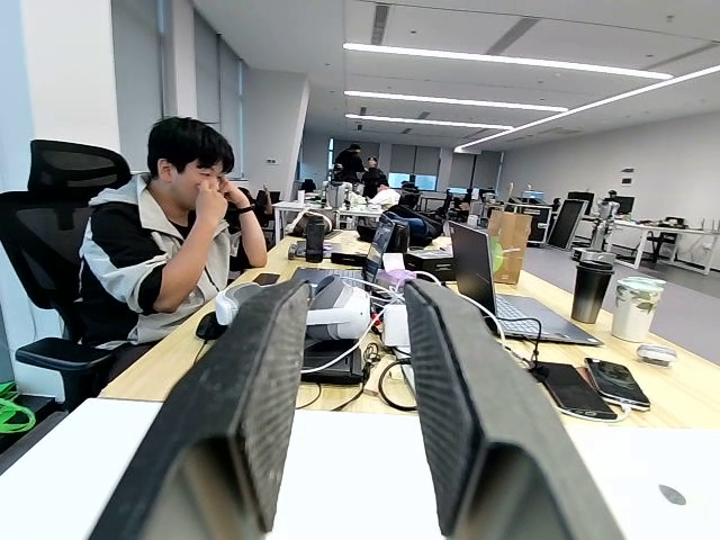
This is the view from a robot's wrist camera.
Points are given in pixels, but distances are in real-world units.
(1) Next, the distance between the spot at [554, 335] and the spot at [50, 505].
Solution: 942 mm
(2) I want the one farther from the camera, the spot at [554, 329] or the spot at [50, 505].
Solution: the spot at [554, 329]
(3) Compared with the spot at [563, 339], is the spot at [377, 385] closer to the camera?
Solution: yes
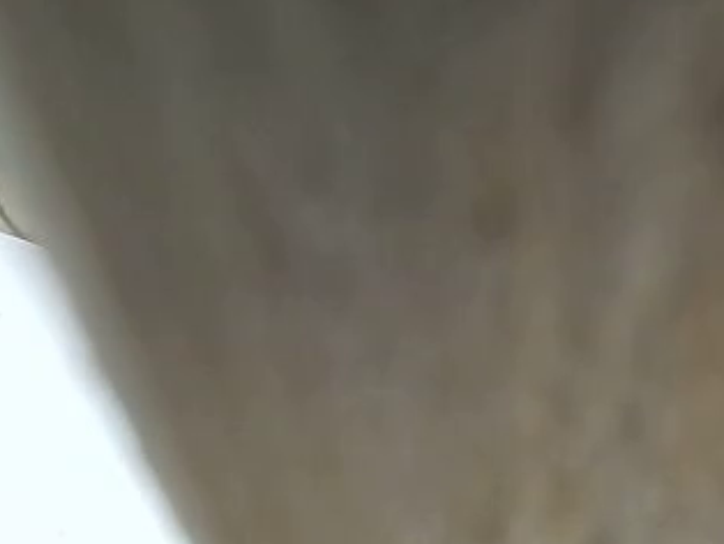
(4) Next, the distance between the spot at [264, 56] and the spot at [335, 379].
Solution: 17 mm
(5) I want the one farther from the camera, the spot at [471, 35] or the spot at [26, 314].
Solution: the spot at [26, 314]
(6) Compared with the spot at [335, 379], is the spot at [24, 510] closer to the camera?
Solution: no
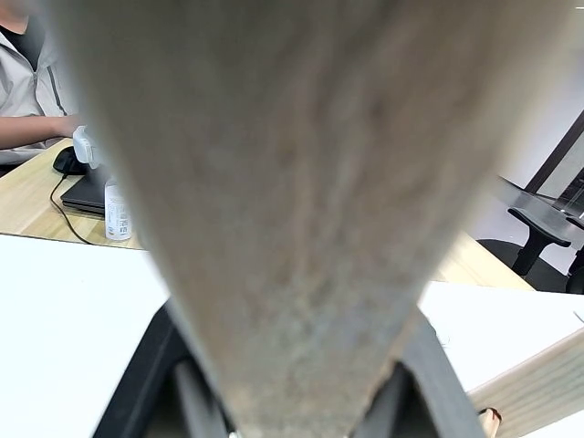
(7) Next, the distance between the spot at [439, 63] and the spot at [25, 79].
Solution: 1103 mm
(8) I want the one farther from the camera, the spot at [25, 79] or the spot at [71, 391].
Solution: the spot at [25, 79]
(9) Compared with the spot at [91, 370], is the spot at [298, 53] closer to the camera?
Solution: yes
